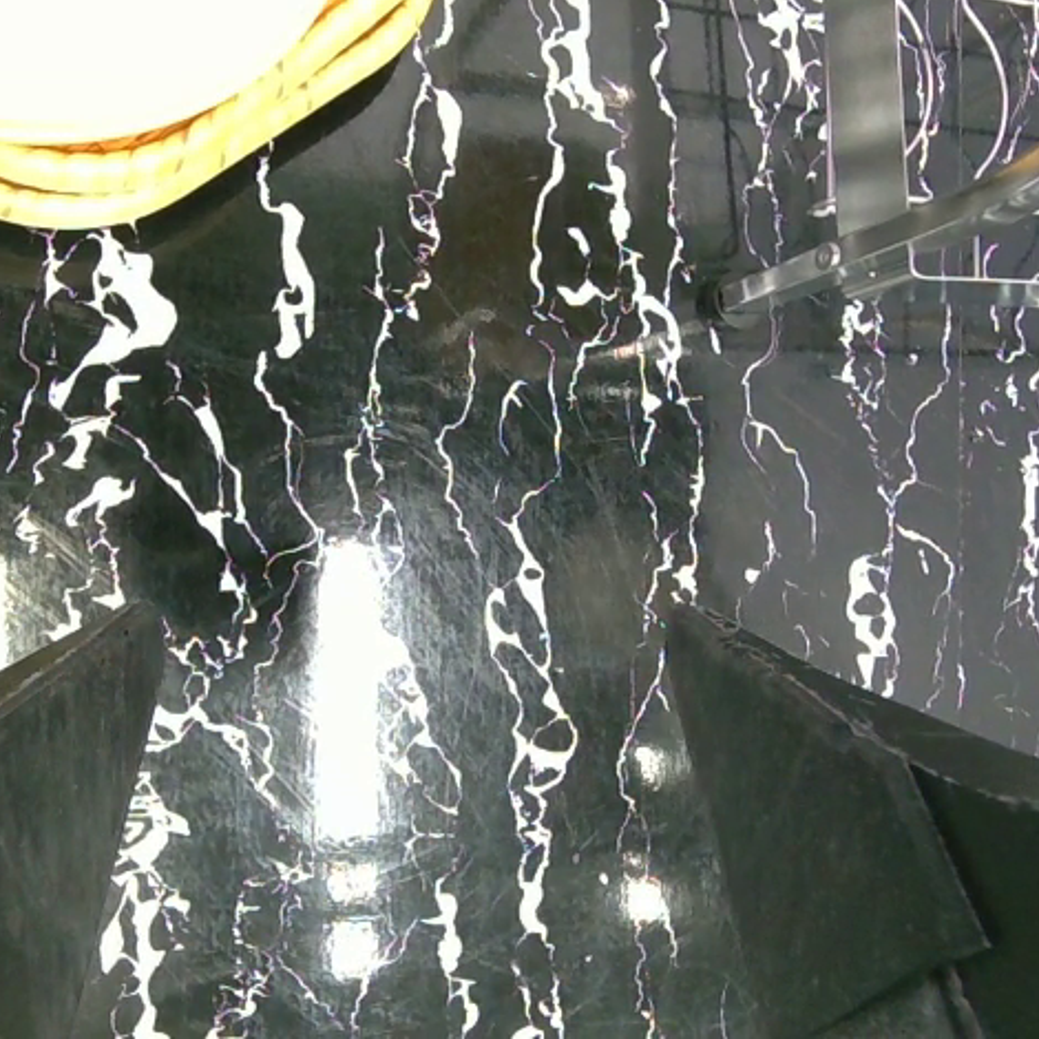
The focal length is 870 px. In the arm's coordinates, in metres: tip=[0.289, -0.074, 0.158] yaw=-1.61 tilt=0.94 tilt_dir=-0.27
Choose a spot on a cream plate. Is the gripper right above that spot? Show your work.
Cream plate: pixel (27, 60)
Going straight down, the gripper lands at: (288, 588)
Offset right in the image ≈ -0.076 m
Offset up in the image ≈ 0.124 m
Image right, in the arm's axes = (cos(yaw), sin(yaw)) = (cos(-1.61), sin(-1.61)) = (-0.039, -0.999)
Image up, in the arm's axes = (-sin(yaw), cos(yaw)) = (0.999, -0.039)
Move = offset right · image right + offset up · image up = -0.076 · (-0.039, -0.999) + 0.124 · (0.999, -0.039) = (0.127, 0.071) m
Goal = tip + move = (0.289, -0.074) + (0.127, 0.071) = (0.416, -0.003) m
Length of the move = √(0.127² + 0.071²) = 0.145 m
Lined up (within 0.02 m)? 0.145 ≥ 0.02, so no
